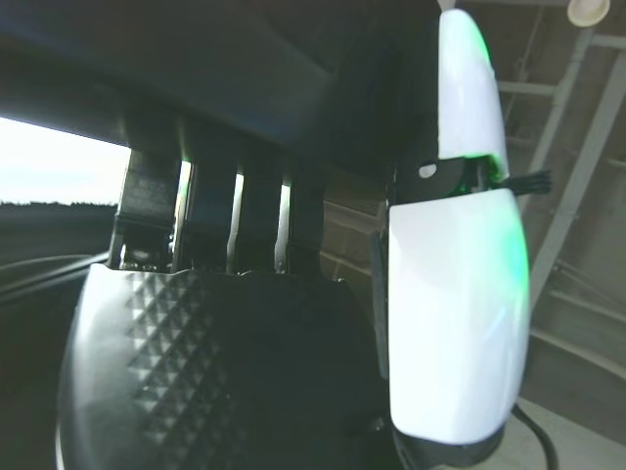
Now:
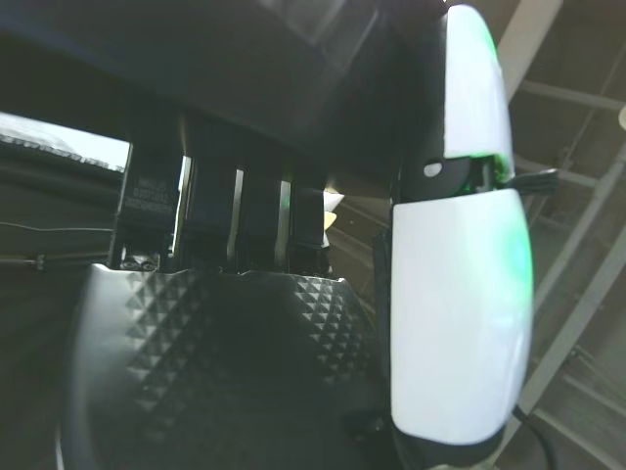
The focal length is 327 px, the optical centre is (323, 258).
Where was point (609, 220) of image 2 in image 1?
[574, 126]
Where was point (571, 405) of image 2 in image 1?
[561, 318]
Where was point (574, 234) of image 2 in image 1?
[540, 148]
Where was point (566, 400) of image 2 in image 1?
[556, 314]
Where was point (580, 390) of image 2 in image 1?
[568, 302]
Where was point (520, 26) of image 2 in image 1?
out of view
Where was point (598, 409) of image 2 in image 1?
[587, 317]
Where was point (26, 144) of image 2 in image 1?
out of view
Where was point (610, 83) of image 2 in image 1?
out of view
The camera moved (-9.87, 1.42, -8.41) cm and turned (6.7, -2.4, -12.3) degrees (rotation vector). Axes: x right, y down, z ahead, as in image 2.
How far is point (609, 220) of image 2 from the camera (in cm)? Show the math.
Match in image 1: (574, 126)
Lens distortion: too large to triangulate
Depth ≈ 185.6 cm
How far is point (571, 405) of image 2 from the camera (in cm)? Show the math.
Match in image 1: (561, 318)
Lens distortion: too large to triangulate
Depth ≈ 205.8 cm
